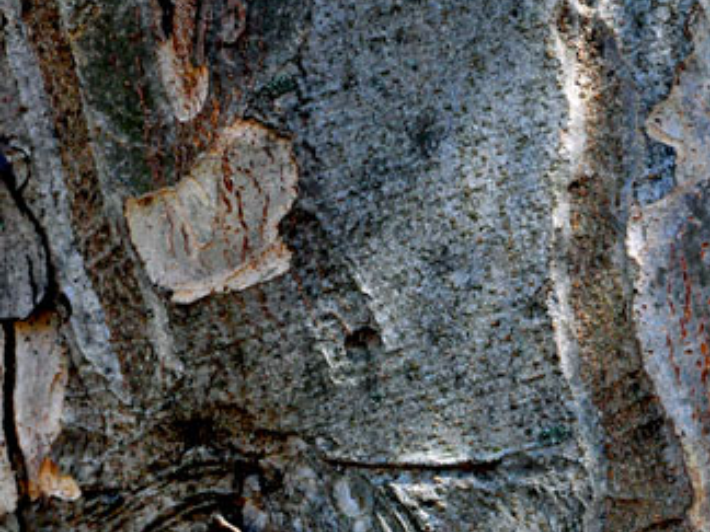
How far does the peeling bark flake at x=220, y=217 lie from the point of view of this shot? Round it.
I'd say 23 inches.

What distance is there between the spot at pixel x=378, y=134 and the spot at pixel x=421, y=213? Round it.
Roughly 1 inch in a straight line.

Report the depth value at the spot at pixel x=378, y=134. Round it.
That's 23 inches.

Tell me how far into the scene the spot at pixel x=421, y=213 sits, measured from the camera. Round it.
Somewhere near 23 inches.

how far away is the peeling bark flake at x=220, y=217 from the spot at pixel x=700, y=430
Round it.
My estimate is 6 inches.

